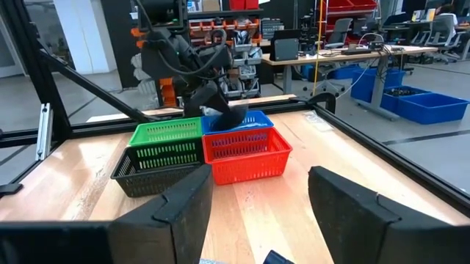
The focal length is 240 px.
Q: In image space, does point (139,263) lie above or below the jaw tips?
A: Below
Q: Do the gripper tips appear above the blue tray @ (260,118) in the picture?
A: No
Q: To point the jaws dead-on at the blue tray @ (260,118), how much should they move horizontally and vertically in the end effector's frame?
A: 4.3 cm to the right and 10.4 cm down
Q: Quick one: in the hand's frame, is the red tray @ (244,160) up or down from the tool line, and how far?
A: 12.4 cm down
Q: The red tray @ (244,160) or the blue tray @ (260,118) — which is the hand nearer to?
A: The red tray
